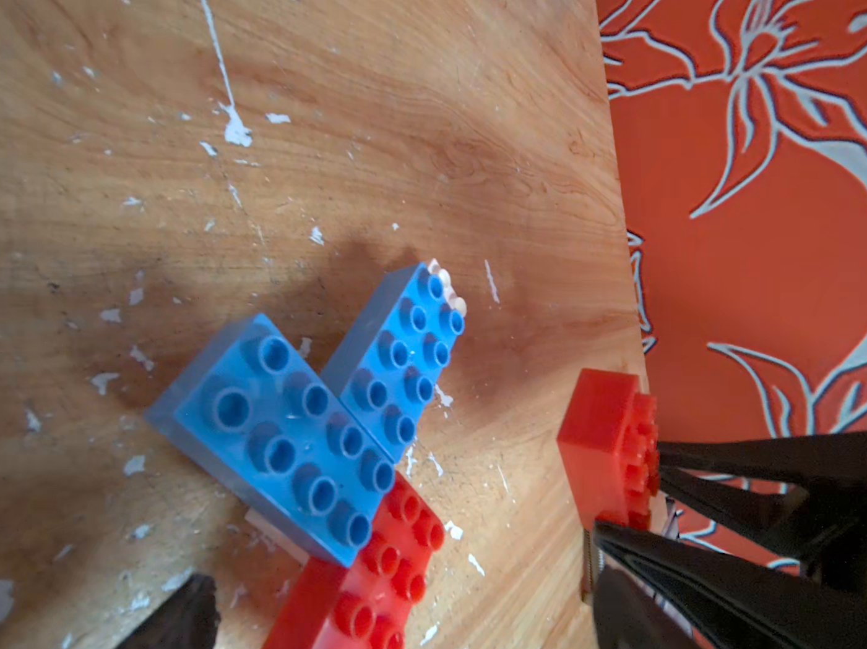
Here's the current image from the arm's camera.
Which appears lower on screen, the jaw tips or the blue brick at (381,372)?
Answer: the jaw tips
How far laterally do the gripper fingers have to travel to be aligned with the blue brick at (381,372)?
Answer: left: 0.003m
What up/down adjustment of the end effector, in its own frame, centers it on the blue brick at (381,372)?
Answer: up: 0.025m
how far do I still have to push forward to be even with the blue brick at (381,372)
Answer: approximately 0.054m
